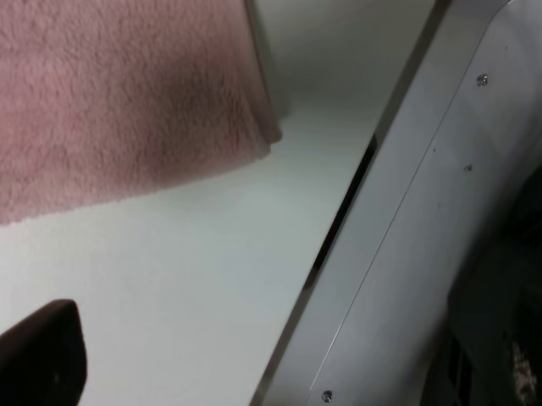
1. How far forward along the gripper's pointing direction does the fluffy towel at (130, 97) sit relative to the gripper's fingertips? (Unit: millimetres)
81
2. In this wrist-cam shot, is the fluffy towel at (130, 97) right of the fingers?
no
